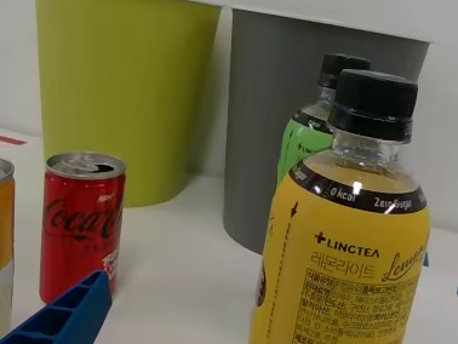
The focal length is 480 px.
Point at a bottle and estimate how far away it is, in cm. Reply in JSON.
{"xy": [344, 250], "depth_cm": 16.2}
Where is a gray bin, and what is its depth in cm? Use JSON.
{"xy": [272, 69], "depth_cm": 41.1}
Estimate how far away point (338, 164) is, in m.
0.173
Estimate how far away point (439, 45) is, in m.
0.556
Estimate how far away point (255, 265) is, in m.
0.443
